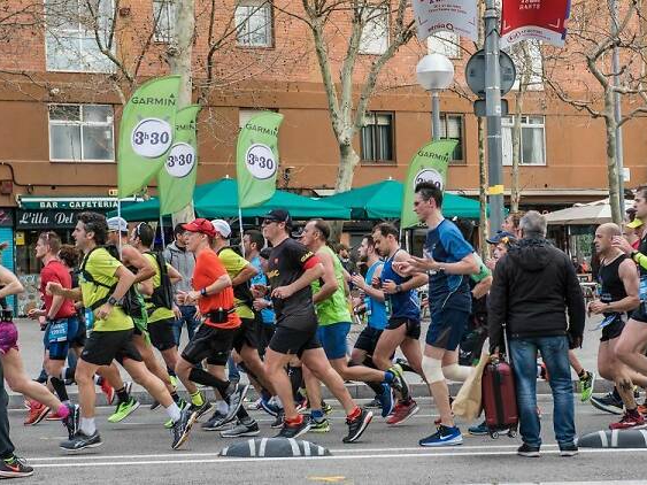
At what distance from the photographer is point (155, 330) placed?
482 inches

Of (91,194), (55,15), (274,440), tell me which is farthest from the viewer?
(91,194)

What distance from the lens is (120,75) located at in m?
28.7

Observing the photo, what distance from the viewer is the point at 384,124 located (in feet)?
109

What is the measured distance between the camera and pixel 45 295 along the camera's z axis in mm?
11911

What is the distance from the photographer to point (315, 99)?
3210cm

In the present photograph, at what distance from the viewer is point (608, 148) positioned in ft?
76.9

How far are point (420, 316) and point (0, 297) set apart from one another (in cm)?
355

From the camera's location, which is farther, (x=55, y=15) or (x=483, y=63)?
(x=55, y=15)

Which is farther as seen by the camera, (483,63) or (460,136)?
(460,136)

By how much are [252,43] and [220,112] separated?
6.20 ft

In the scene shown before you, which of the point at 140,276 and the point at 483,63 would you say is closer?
the point at 140,276

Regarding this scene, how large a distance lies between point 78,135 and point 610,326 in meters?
21.4

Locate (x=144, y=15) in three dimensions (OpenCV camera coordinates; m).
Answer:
(-4.22, -5.35, 30.06)

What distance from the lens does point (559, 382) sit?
8582 millimetres

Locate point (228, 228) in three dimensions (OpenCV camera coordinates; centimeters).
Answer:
(-87, -13, 1162)

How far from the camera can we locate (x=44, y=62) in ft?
96.9

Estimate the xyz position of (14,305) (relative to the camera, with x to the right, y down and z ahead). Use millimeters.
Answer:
(-7053, 1429, 29133)

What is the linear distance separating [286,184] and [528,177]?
24.2 feet

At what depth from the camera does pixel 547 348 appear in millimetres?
8582

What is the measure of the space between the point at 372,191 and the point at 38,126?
1004 cm

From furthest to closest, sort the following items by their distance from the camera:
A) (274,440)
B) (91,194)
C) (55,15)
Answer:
(91,194) > (55,15) > (274,440)

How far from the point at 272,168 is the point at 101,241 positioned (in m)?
6.74
